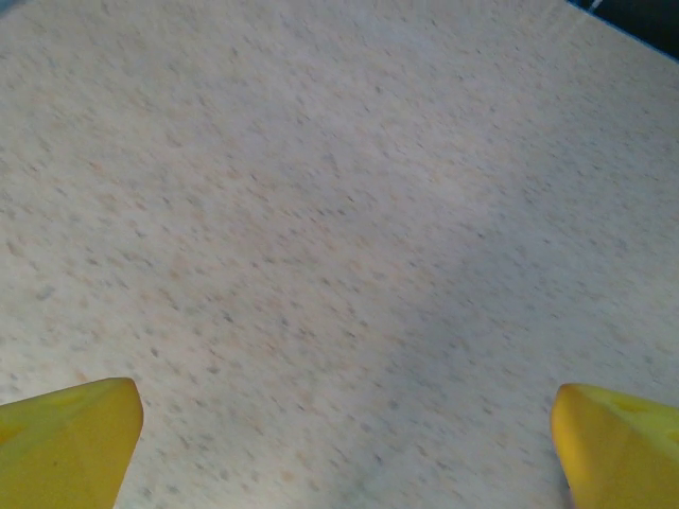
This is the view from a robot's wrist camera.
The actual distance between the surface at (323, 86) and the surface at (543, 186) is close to 176 mm.
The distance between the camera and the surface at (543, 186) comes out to 303 mm.
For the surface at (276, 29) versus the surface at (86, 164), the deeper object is the surface at (276, 29).
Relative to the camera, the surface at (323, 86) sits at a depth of 290 mm.
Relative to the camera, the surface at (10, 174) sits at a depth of 212 mm.
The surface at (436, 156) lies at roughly 289 mm from the camera.
